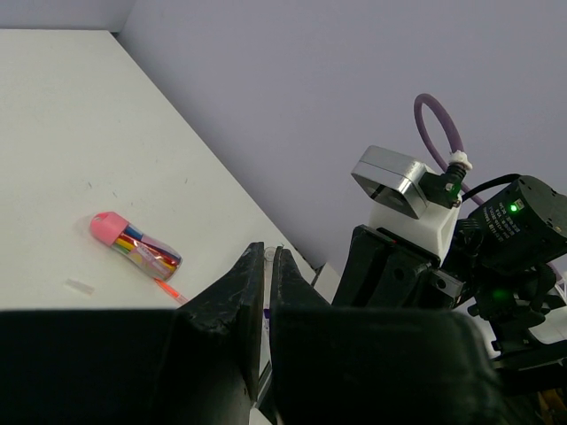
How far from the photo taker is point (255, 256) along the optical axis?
0.13 m

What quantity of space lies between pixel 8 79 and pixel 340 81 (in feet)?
1.77

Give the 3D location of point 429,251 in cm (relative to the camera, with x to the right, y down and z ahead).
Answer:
(9.3, 2.3, 22.3)

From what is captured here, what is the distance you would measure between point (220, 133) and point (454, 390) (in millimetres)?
800

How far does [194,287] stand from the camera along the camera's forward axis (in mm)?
557

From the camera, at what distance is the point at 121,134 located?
615mm

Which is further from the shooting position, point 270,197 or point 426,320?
point 270,197

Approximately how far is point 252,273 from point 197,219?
0.55 m

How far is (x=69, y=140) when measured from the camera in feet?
1.76

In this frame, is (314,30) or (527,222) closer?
(527,222)

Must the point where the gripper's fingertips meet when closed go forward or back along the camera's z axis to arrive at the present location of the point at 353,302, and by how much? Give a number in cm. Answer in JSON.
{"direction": "forward", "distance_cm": 8.5}

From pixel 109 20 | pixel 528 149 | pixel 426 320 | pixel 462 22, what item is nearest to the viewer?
pixel 426 320

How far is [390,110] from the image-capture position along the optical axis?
640mm

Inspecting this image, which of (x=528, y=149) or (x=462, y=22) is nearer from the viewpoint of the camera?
(x=462, y=22)

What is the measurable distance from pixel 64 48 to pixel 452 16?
0.67m

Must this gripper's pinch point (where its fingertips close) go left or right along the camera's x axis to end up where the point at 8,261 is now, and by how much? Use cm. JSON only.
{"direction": "left", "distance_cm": 31.4}

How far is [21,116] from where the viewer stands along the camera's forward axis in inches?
19.78

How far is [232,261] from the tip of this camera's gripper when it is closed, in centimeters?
50.7

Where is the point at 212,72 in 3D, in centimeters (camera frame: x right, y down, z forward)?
(-15.1, -30.4, 73.3)

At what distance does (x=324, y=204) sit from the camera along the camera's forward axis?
2.527ft

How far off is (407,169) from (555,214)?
0.387 feet

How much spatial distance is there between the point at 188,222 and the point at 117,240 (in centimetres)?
15.4

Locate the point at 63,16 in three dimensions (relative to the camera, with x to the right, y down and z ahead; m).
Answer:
(-0.405, -0.366, 0.632)

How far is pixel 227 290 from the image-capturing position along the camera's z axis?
93 mm

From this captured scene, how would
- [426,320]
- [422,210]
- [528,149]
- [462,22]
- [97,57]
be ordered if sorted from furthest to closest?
1. [97,57]
2. [528,149]
3. [462,22]
4. [422,210]
5. [426,320]

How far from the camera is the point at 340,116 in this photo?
0.68m

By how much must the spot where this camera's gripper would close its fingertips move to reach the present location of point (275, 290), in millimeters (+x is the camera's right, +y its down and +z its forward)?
(4, 4, -55)
